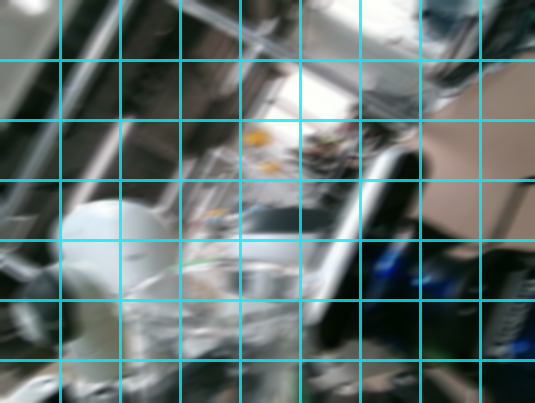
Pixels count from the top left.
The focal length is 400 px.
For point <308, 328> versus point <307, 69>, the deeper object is point <307, 69>.
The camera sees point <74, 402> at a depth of 10.4 centimetres.
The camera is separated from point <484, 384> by 19.1 centimetres.
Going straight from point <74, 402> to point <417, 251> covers 19.6 centimetres.
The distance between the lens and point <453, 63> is 118.6 centimetres.
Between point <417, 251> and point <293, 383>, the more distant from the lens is point <417, 251>.
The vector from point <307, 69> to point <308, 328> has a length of 141.6 centimetres.
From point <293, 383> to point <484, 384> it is 14.0 centimetres.
